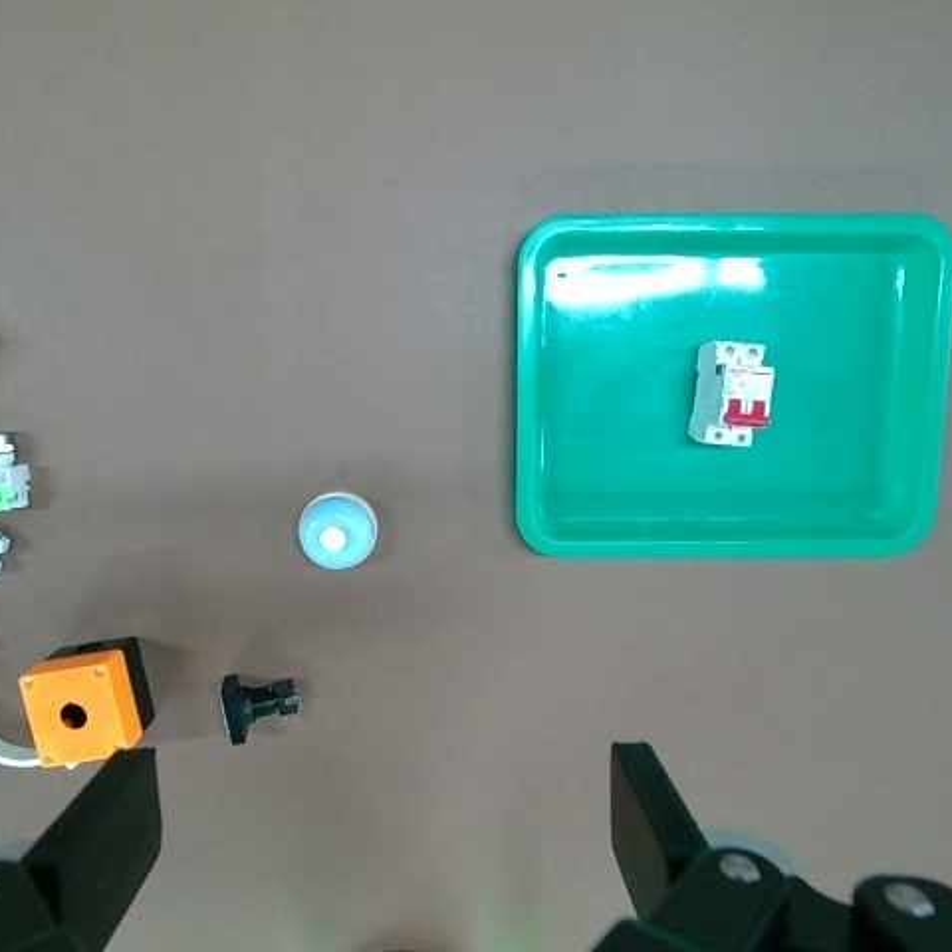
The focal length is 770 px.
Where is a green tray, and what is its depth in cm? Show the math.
Location: (847, 296)
Opposite edges: (518, 385), (947, 385)
Size in the image = 947 - 518 = 429 px
Physical size ~ 33.2 cm
Distance = focal length * physical size / size in the image = 770 * 33.2 / 429 = 59.6 cm
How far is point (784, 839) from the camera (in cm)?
67.8
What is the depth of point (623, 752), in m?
0.145
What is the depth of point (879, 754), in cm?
66.4
